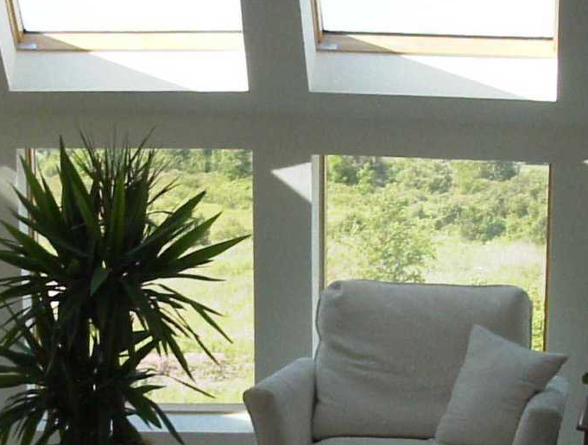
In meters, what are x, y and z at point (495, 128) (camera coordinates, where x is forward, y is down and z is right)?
(5.22, -0.36, 0.76)

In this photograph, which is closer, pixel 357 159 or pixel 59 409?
pixel 59 409

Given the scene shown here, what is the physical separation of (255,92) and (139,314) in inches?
43.8

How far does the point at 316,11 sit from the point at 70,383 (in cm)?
175

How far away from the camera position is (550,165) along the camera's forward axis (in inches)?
205

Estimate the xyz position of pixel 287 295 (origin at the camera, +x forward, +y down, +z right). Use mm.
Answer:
(5332, 288, -28)

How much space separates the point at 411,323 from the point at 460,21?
1.21m

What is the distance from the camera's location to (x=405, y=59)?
17.1ft

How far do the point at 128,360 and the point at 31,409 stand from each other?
371 millimetres

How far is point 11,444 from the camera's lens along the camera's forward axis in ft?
17.5

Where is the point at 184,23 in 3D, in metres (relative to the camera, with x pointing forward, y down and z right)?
(5.30, -0.78, -0.43)

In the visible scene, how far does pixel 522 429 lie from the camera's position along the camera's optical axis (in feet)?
13.3

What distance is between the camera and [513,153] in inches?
206

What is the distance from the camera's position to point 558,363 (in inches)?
170

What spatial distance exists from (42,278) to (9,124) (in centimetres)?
105

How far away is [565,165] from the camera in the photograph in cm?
517

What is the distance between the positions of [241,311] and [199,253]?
94 centimetres

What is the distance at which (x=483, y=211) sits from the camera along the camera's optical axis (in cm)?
537

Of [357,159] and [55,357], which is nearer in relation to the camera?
[55,357]

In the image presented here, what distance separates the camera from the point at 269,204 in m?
5.33
